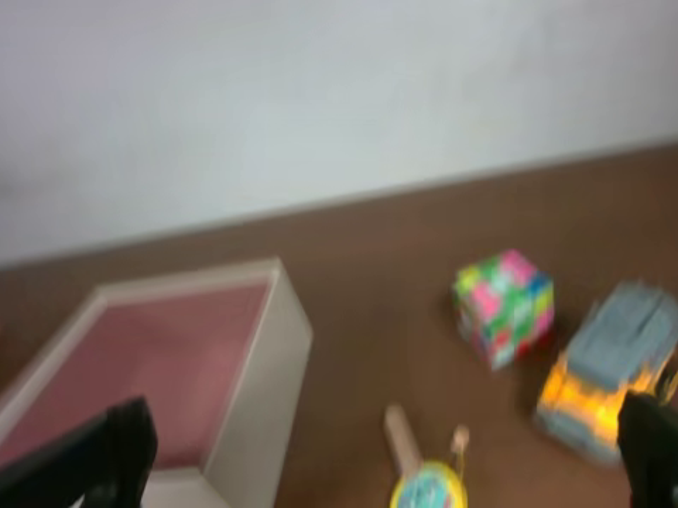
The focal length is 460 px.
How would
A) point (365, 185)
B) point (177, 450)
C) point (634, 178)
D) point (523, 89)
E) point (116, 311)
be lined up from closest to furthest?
point (177, 450)
point (116, 311)
point (634, 178)
point (523, 89)
point (365, 185)

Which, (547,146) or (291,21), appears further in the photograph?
(547,146)

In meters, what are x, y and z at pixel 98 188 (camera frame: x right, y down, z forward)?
(-0.360, -0.099, 0.714)

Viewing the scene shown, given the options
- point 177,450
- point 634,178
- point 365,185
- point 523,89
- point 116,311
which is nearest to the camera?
point 177,450

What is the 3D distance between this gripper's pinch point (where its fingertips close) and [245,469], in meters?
0.23

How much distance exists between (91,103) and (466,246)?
529 millimetres

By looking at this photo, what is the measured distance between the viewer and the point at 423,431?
1.101 ft

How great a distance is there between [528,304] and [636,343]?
0.08 metres

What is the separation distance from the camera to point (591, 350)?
269 mm

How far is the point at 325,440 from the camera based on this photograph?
0.35 metres

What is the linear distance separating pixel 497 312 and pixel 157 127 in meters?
0.53

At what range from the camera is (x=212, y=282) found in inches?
16.68

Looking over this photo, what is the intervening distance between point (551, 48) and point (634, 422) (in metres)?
0.55

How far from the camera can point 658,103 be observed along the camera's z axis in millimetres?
536

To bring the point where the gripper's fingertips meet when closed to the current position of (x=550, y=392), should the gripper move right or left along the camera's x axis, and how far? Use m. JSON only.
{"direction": "right", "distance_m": 0.131}

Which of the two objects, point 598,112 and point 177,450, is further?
point 598,112

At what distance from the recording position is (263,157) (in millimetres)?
651

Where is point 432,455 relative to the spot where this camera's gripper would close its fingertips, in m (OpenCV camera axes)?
(0.059, 0.107, 0.224)

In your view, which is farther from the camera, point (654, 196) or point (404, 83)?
point (404, 83)

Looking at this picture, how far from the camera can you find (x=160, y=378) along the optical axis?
0.46m

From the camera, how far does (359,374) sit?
15.63 inches

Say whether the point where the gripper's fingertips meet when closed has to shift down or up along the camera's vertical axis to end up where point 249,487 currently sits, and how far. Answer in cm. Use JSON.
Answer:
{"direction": "down", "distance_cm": 11.3}

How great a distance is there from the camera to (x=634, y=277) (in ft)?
1.29

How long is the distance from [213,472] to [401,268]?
0.973 ft

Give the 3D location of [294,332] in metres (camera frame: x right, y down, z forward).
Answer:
(-0.038, 0.068, 0.406)

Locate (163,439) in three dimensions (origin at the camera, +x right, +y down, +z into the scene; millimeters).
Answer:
(-148, 157, 399)

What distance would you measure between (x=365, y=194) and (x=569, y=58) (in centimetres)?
31.2
